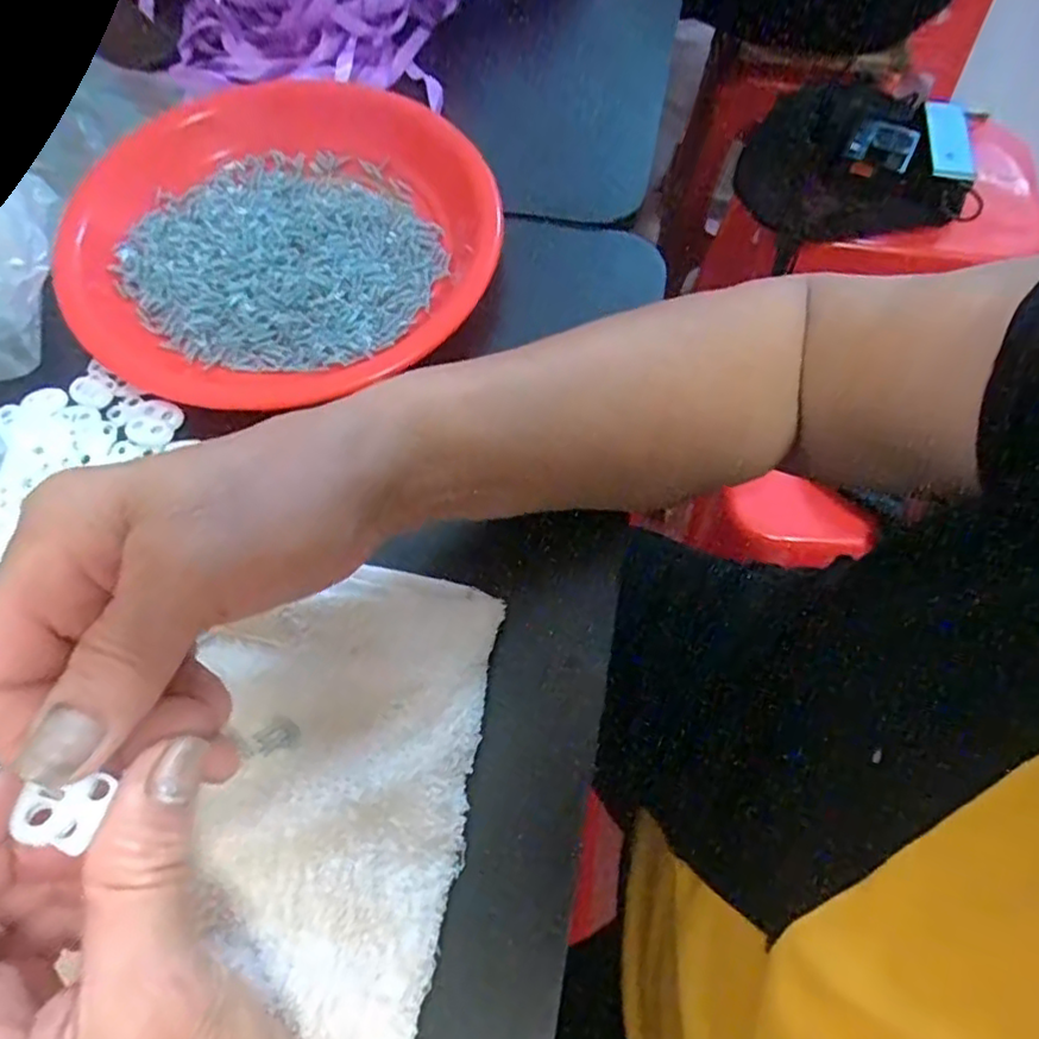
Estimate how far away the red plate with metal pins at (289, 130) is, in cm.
38.0
